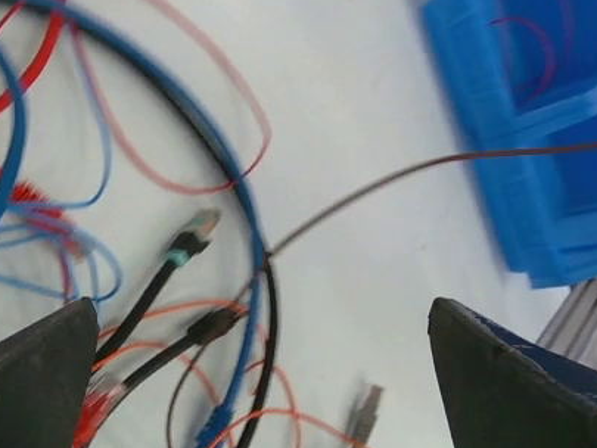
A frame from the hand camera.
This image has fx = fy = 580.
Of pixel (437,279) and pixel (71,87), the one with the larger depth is pixel (437,279).
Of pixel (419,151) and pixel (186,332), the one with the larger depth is pixel (419,151).
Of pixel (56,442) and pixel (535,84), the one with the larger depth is pixel (535,84).
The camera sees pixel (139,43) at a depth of 12.5 inches.
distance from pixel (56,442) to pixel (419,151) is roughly 17.2 inches
